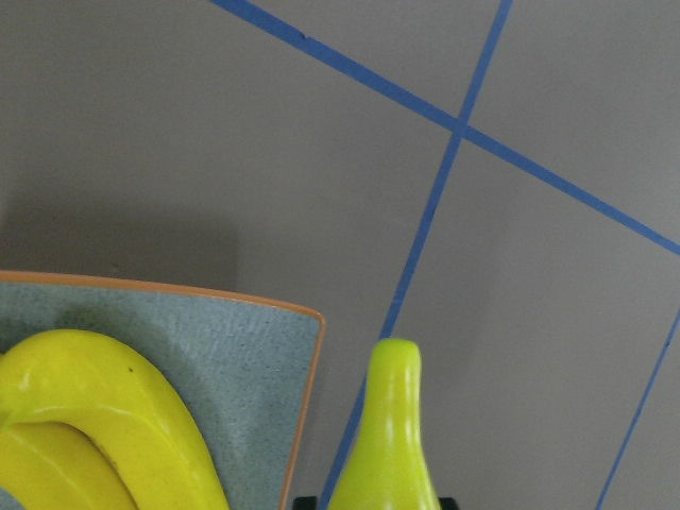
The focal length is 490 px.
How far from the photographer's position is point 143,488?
0.827ft

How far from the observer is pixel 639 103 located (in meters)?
0.453

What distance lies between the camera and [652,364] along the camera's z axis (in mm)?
578

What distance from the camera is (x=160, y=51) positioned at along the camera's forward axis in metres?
0.264

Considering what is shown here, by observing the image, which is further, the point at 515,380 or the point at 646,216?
the point at 646,216

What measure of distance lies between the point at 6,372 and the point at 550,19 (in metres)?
0.418

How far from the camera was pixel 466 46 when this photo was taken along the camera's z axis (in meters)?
0.352

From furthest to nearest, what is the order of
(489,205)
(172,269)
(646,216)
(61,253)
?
(646,216)
(489,205)
(172,269)
(61,253)

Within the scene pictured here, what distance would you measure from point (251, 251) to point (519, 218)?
0.767 ft

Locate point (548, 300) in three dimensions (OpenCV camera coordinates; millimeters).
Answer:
(195, 40, 462)

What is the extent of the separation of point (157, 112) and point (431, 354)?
276mm

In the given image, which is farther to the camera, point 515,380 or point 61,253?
point 515,380

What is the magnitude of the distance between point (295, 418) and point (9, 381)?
15.2 centimetres

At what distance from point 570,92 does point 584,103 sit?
0.071ft

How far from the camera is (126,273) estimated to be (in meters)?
0.283

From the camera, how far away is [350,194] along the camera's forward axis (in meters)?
0.338

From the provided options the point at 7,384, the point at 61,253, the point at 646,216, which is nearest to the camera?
the point at 7,384

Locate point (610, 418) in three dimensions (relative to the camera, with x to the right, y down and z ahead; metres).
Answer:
(0.309, 0.184, 0.562)

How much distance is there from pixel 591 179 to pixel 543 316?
133mm

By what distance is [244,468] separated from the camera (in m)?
0.297

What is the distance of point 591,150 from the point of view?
0.438 metres

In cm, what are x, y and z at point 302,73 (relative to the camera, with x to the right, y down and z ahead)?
(-2.3, -11.2, 30.2)

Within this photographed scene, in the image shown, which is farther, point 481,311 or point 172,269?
point 481,311
